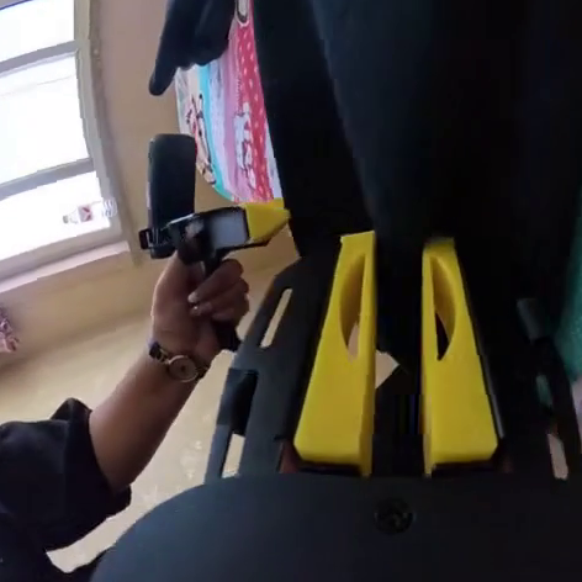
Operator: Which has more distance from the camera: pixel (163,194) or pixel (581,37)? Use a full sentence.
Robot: Of pixel (581,37) and pixel (163,194), the more remote from the camera is pixel (163,194).
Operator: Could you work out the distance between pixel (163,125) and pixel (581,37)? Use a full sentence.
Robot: Measured point to point, pixel (163,125) and pixel (581,37) are 146.2 cm apart.
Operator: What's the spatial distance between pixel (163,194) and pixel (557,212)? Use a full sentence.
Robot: distance from pixel (163,194) to pixel (557,212) is roughly 29.2 cm
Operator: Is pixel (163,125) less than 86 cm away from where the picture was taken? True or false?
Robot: false
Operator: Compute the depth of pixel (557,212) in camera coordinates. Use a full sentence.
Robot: The range from the camera to pixel (557,212) is 9.2 cm.
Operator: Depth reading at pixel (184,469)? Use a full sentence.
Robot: From the lens, pixel (184,469) is about 91.3 cm away.
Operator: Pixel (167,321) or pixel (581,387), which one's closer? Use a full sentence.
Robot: Out of pixel (581,387) and pixel (167,321), closest to the camera is pixel (581,387).
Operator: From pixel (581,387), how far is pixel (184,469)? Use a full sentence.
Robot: The distance from pixel (581,387) to pixel (184,469) is 102.2 cm.
